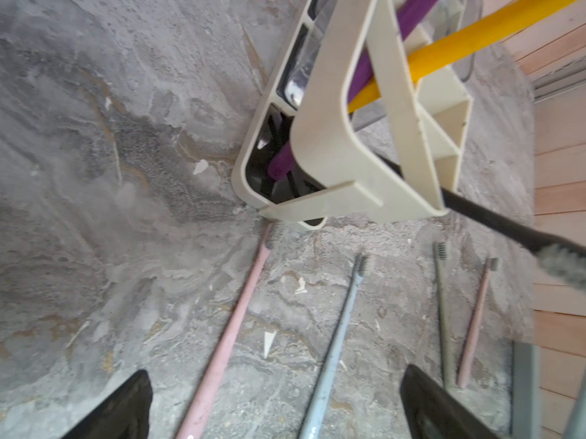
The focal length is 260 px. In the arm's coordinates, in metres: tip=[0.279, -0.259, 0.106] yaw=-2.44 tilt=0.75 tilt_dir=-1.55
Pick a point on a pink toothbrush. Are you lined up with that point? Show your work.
Pink toothbrush: at (190, 432)
Spot straight below the gripper: (207, 322)
Error right in the image: about -0.011 m
Error up in the image: about -0.060 m
Image right, in the arm's axes = (cos(yaw), sin(yaw)) = (cos(-2.44), sin(-2.44)) = (-0.764, -0.645)
Image up, in the arm's axes = (-sin(yaw), cos(yaw)) = (0.645, -0.764)
Move = error right * image right + error up * image up = -0.011 * (-0.764, -0.645) + (-0.060) * (0.645, -0.764) = (-0.030, 0.053) m
Goal = tip + move = (0.279, -0.259) + (-0.030, 0.053) = (0.249, -0.206) m
Length of the move = sqrt((-0.030)^2 + 0.053^2) = 0.061 m
Lined up (within 0.02 m)? 0.061 >= 0.02, so no
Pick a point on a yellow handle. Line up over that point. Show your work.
Yellow handle: at (516, 16)
Spot straight below the gripper: (207, 322)
Error right in the image: about 0.052 m
Error up in the image: about 0.111 m
Image right, in the arm's axes = (cos(yaw), sin(yaw)) = (cos(-2.44), sin(-2.44)) = (-0.764, -0.645)
Image up, in the arm's axes = (-sin(yaw), cos(yaw)) = (0.645, -0.764)
Move = error right * image right + error up * image up = 0.052 * (-0.764, -0.645) + 0.111 * (0.645, -0.764) = (0.032, -0.118) m
Goal = tip + move = (0.279, -0.259) + (0.032, -0.118) = (0.311, -0.377) m
Length of the move = sqrt(0.032^2 + (-0.118)^2) = 0.122 m
Lined up before the move (within 0.02 m)? 0.122 >= 0.02, so no
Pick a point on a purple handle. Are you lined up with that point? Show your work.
Purple handle: at (410, 14)
Spot straight below the gripper: (207, 322)
Error right in the image: about 0.048 m
Error up in the image: about 0.136 m
Image right, in the arm's axes = (cos(yaw), sin(yaw)) = (cos(-2.44), sin(-2.44)) = (-0.764, -0.645)
Image up, in the arm's axes = (-sin(yaw), cos(yaw)) = (0.645, -0.764)
Move = error right * image right + error up * image up = 0.048 * (-0.764, -0.645) + 0.136 * (0.645, -0.764) = (0.051, -0.135) m
Goal = tip + move = (0.279, -0.259) + (0.051, -0.135) = (0.330, -0.394) m
Length of the move = sqrt(0.051^2 + (-0.135)^2) = 0.144 m
Lined up (within 0.02 m)? 0.144 >= 0.02, so no
